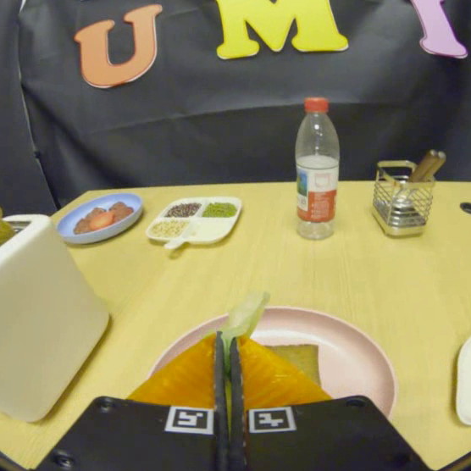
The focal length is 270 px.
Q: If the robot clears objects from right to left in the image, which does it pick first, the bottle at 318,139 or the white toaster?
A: the bottle
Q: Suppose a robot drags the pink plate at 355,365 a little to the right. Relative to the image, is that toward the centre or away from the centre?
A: away from the centre
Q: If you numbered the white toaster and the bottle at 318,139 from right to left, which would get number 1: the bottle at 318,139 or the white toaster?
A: the bottle
